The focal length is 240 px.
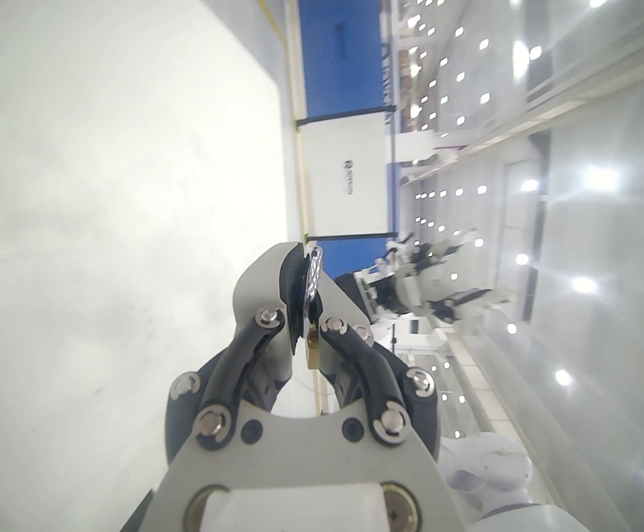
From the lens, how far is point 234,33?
5.159ft

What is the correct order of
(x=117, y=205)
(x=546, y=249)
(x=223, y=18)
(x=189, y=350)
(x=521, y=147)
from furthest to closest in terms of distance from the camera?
(x=521, y=147) > (x=546, y=249) > (x=223, y=18) > (x=189, y=350) > (x=117, y=205)

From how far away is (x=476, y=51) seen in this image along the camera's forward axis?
519.1 cm

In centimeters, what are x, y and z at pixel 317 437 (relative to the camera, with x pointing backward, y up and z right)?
(-5.9, -4.3, 0.1)

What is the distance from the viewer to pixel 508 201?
560.5cm

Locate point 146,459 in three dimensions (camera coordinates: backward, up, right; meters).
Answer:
(-0.248, -0.213, -0.184)

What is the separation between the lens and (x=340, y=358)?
0.085 m

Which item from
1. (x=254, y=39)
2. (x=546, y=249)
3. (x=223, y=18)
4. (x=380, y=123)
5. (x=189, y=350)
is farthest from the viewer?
(x=546, y=249)

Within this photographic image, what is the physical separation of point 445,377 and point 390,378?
7488 millimetres

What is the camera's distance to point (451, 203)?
7402 millimetres

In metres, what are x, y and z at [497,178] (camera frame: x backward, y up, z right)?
(-5.854, 2.194, 4.666)

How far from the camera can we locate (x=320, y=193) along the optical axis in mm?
2990

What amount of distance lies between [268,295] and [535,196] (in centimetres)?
699.1

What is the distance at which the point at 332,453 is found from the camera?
57mm

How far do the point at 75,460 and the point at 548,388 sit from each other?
6.661 metres

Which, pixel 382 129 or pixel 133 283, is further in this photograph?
pixel 382 129

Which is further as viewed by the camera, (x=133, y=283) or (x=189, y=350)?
(x=189, y=350)

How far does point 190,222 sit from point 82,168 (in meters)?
0.134

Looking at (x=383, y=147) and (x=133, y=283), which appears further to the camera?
(x=383, y=147)

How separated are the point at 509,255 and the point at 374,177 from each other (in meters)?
4.931

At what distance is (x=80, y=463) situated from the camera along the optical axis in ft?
0.587

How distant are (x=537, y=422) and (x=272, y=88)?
682.2 cm

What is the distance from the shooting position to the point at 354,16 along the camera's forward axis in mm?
2375
